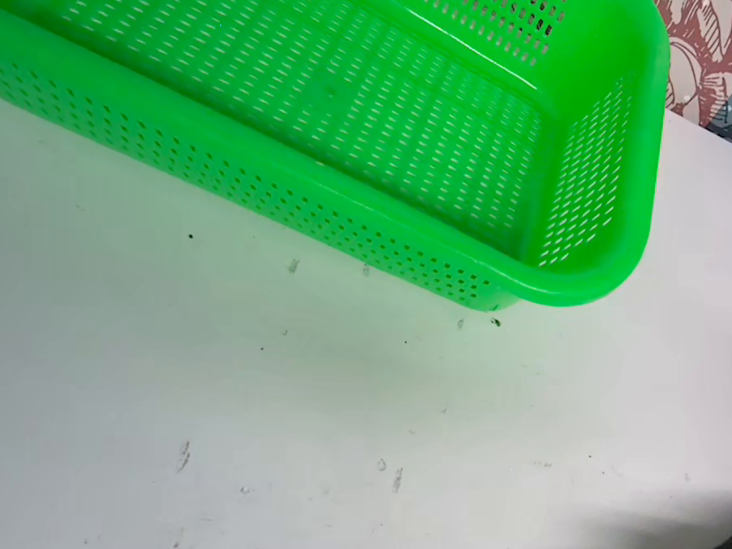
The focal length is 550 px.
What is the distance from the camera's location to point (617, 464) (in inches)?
12.03

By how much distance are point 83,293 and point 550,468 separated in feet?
0.82

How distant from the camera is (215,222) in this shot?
337mm

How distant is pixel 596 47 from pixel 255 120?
233mm

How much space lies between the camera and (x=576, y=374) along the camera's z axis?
32.9 cm

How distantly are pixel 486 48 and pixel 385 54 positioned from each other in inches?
3.00

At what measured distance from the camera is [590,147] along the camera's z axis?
1.151 feet

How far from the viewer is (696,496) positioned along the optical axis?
0.994 ft

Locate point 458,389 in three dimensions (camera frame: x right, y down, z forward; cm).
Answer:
(5.4, 6.2, 31.3)

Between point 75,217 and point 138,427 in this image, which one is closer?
point 138,427

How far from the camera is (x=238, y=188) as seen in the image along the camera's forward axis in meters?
0.31

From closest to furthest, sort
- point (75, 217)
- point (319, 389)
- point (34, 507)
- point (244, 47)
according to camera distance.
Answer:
point (34, 507), point (319, 389), point (75, 217), point (244, 47)

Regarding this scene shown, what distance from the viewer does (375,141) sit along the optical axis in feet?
1.24

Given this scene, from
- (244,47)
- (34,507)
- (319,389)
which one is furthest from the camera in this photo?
(244,47)

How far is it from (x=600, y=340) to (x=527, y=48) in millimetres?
213

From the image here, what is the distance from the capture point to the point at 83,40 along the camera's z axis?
369mm

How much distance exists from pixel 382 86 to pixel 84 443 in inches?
10.33

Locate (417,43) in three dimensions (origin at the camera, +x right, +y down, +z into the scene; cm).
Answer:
(4.3, -15.6, 42.6)

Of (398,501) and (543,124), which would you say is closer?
(398,501)

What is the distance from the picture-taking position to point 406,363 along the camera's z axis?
316mm

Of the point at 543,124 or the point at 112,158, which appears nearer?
the point at 112,158

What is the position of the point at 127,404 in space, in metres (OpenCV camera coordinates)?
(-0.103, 0.057, 0.287)

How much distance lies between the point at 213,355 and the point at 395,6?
27.1 centimetres
